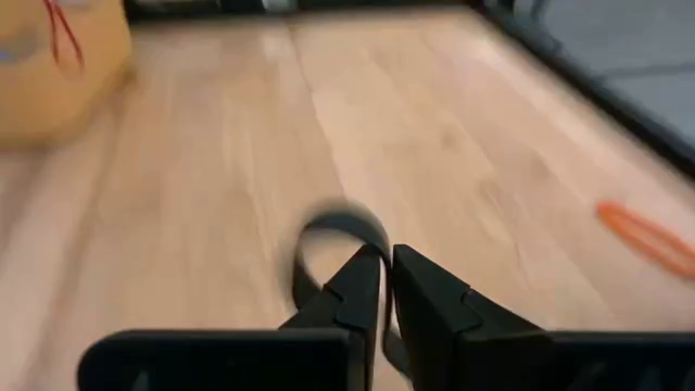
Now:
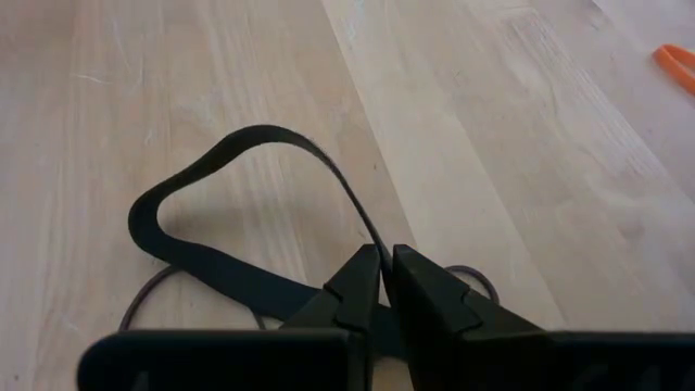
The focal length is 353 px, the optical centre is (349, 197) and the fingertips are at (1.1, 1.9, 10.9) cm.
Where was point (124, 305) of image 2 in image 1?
out of view
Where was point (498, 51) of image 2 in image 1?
[472, 207]
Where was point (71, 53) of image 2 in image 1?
[159, 224]
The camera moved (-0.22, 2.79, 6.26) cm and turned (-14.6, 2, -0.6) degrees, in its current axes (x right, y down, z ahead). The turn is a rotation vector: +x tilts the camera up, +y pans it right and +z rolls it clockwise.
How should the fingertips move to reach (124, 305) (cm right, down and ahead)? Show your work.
Match in image 1: out of view, so can't triangulate
Estimated depth ≈ 12.6 cm
Right of the camera = (x − centre x) × depth / focal length = (124 − 349) × 12.6 / 353 = -8.0 cm
Down from the camera = (y − centre y) × depth / focal length = (305 − 197) × 12.6 / 353 = 3.9 cm
From the fingertips = (right, down, depth) − fingertips = (-8.0, 3.9, 12.6) − (1.1, 1.9, 10.9) = (-9.1, 2.0, 1.7) cm
Between the fingers? no
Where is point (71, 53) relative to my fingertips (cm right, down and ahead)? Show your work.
Match in image 1: (159, 224)
Lens distortion: small
Corrected for the turn = (159, 224) rotated by (14.6, -2, 0.6) degrees = (140, 131)
Disparity in y = 131 − 53 = 78 px
Pixels from centre = 131 − 197 = -66 px
Depth = (focal length × move down − pixels from centre × move ahead) / disparity = (353 × 2.79 − (-66) × 6.26) / 78 = (984.87 − (-413.16)) / 78 = 1398.03 / 78 = 17.9 cm
Right of the camera ≈ -14.3 cm
Down from the camera ≈ -7.4 cm
From the fingertips = (right, down, depth) − fingertips = (-14.3, -7.4, 17.9) − (1.1, 1.9, 10.9) = (-15.4, -9.3, 7.0) cm
Between the fingers? no
